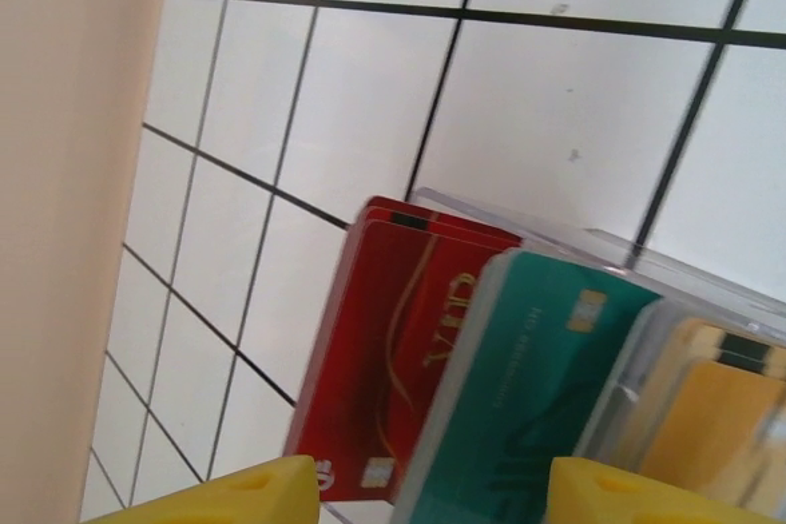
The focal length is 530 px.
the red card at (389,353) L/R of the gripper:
left
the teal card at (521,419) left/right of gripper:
right
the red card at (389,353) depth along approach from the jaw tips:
0.05 metres
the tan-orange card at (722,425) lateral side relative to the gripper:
right
